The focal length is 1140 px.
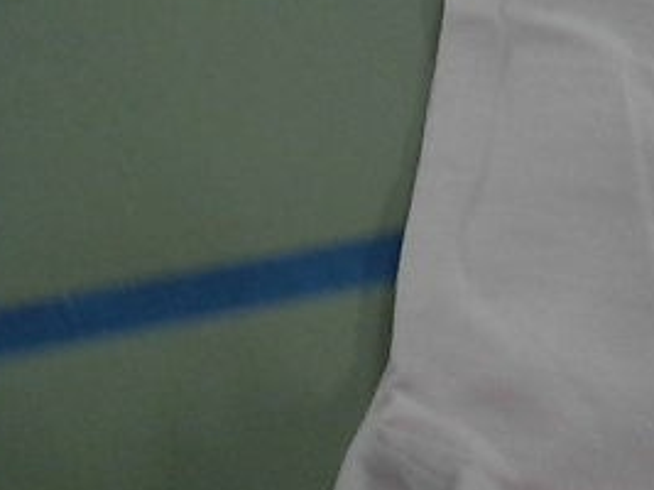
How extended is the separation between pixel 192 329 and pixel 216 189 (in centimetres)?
3.0

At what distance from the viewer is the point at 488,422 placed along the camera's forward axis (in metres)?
0.226

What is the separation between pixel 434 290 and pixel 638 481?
0.053 meters

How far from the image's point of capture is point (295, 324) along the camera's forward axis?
0.769 ft

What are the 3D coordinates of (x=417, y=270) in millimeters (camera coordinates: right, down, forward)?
(18, 5, 236)

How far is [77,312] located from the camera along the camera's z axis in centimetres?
23.4

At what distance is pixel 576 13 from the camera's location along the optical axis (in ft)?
0.821

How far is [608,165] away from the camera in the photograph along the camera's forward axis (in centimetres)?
24.2

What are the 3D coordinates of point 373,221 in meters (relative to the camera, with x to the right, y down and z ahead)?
(0.010, -0.005, 0.240)

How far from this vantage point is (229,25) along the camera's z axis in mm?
249

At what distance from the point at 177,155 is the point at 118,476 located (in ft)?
0.217

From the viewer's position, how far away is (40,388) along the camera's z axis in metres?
0.231

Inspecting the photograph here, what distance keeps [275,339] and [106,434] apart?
3.8 cm

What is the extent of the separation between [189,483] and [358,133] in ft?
0.261

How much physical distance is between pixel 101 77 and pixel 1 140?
2.6cm

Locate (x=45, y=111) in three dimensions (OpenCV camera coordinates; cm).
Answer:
(-6.1, -2.9, 24.4)

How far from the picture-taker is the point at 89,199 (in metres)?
0.239

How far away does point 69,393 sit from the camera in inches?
9.08
